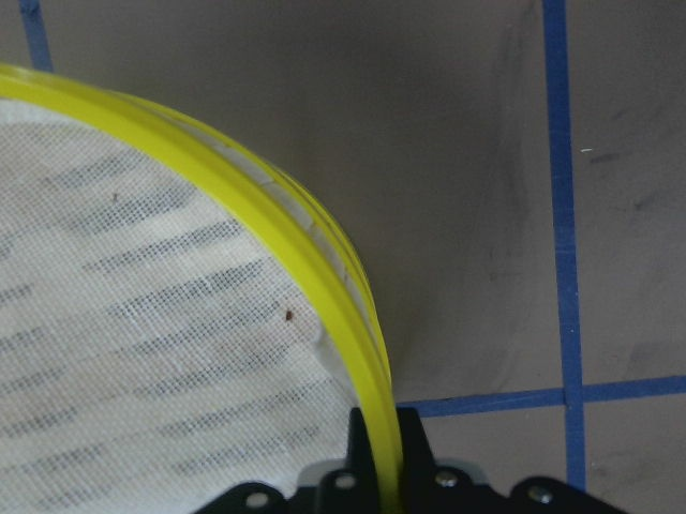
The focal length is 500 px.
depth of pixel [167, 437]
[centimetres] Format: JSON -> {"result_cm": 15}
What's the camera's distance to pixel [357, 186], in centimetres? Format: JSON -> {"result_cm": 24}
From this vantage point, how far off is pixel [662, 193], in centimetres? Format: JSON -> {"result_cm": 24}
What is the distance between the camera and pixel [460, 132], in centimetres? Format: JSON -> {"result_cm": 23}
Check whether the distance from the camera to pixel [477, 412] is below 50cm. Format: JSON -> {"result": true}
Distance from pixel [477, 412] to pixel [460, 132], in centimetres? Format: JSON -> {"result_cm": 15}
